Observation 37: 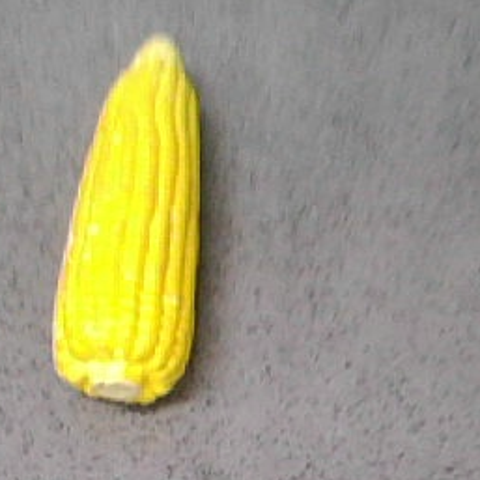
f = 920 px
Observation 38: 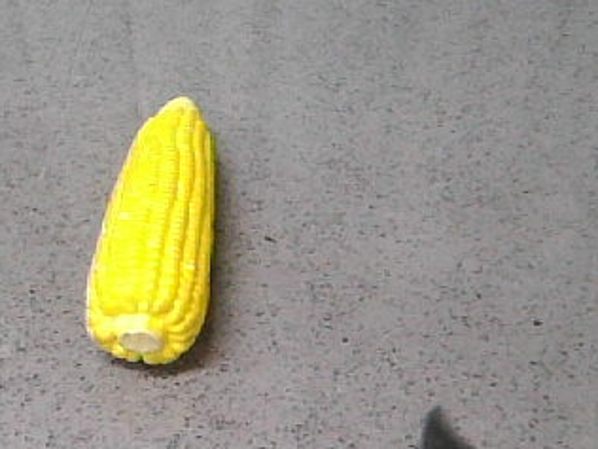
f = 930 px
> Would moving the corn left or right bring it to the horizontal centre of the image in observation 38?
Right
